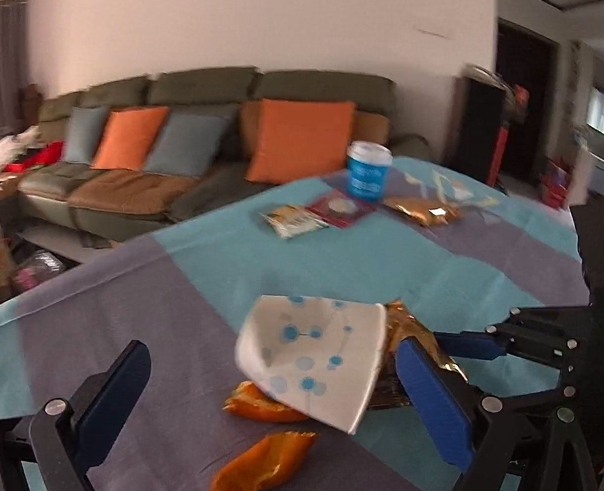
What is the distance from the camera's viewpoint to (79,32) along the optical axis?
1.604 metres

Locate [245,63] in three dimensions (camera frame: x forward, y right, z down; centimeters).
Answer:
(152.3, -30.1, -105.9)

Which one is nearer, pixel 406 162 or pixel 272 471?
pixel 272 471

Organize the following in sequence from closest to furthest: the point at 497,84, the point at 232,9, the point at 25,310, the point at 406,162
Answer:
the point at 25,310, the point at 406,162, the point at 497,84, the point at 232,9

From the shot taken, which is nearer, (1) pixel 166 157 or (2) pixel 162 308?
(2) pixel 162 308

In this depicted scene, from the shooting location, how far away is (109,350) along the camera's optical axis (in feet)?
0.572

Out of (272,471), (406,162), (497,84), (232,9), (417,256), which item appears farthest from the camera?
(232,9)

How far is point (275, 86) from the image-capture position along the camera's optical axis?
1.397 meters

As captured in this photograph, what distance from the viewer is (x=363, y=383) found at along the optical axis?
0.139 metres

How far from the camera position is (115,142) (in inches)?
56.81

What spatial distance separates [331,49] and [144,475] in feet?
5.702

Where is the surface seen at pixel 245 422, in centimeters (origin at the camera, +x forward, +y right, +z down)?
(15.2, -3.0, 10.2)

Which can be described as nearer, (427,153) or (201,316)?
(201,316)

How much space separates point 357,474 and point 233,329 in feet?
0.430

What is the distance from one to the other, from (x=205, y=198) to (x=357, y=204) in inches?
34.69

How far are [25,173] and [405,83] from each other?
248.3cm

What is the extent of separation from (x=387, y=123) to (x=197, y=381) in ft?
4.371

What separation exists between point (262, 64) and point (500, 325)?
175.2 cm

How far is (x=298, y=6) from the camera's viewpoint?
1.286 metres

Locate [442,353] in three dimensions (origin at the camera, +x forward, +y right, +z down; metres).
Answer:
(0.182, 0.097, 0.071)

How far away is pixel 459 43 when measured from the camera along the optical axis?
1.181 metres

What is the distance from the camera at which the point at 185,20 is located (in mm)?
1449

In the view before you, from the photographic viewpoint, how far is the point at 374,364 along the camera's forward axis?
0.146 metres
